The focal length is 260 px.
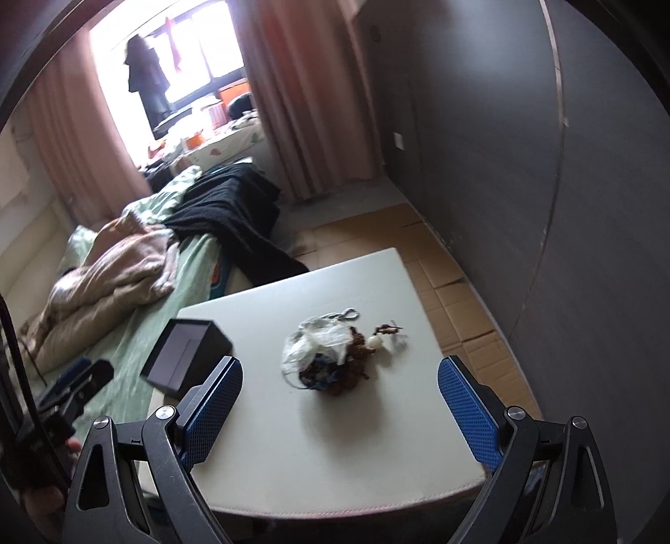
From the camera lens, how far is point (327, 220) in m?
1.444

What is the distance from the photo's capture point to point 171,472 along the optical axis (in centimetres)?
4.2

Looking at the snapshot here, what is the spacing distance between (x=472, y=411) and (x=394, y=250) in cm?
35.5

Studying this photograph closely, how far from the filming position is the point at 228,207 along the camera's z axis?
33.76 inches

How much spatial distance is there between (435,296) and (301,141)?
3.888 feet

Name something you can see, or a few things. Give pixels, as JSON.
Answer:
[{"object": "box", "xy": [186, 356]}]

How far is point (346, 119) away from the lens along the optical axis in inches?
51.98

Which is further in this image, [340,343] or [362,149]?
[362,149]

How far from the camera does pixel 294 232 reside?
1456 mm

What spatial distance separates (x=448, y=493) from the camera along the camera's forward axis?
158 mm

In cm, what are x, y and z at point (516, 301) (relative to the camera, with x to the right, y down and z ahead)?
(48.4, 3.7, 58.1)

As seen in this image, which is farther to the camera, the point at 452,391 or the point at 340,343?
the point at 340,343

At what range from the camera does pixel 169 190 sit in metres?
1.072

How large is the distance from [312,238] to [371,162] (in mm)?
685

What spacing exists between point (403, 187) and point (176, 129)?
5.506 ft

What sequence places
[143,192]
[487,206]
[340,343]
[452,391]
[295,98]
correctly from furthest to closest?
[143,192]
[295,98]
[487,206]
[340,343]
[452,391]

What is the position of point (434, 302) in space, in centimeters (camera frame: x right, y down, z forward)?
(33.6, 5.0, 85.9)

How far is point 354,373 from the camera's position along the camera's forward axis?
27.1 centimetres
